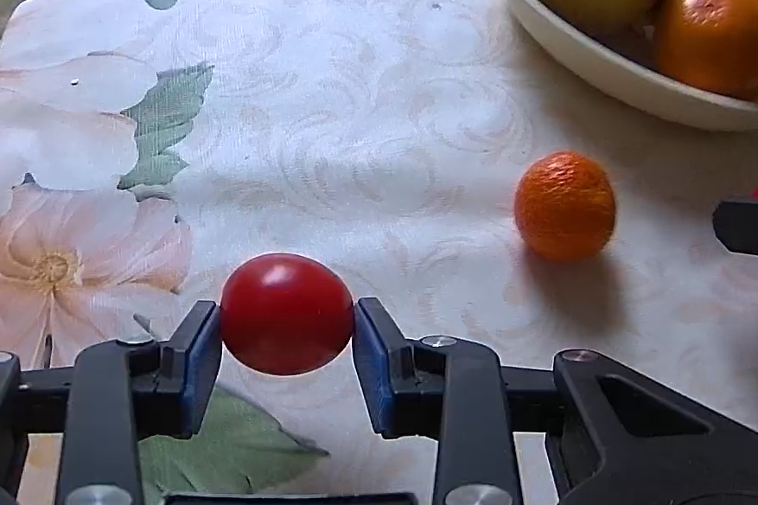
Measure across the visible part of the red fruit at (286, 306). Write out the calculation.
True size ≈ 2.6 cm
Edge pixels: (286, 253), (286, 374)
Apparent size = 374 − 253 = 121 px
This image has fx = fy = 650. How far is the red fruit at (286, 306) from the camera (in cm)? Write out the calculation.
Depth = focal length × true size / apparent size = 650 × 2.6 / 121 = 14.0 cm
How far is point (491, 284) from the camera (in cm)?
19.3
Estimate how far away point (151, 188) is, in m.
0.221
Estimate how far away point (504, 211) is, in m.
0.210
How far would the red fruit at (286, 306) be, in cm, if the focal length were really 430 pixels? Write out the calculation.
Depth = focal length × true size / apparent size = 430 × 2.6 / 121 = 9.2 cm
